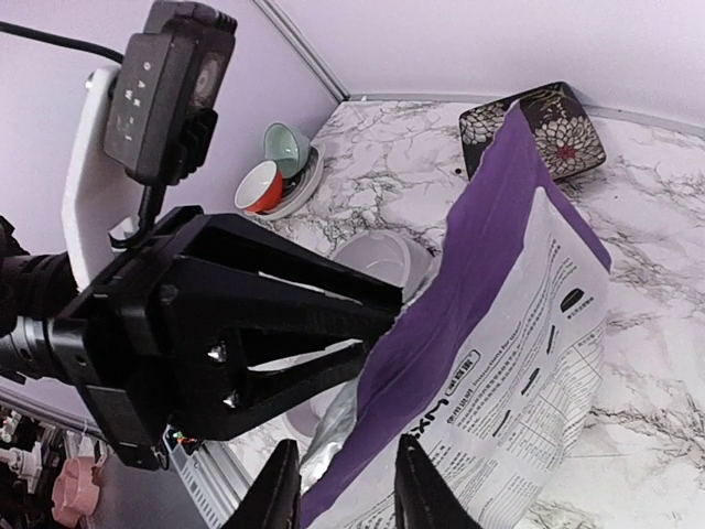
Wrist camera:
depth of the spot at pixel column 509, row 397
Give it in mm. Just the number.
182

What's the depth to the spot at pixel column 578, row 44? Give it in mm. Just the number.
400

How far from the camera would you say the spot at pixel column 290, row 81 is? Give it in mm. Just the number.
821

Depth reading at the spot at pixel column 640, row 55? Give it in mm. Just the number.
341

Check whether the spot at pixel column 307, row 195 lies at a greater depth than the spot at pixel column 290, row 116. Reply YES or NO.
NO.

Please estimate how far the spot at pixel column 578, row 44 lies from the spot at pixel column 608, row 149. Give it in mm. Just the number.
155

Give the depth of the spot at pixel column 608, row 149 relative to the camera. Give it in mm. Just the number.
412

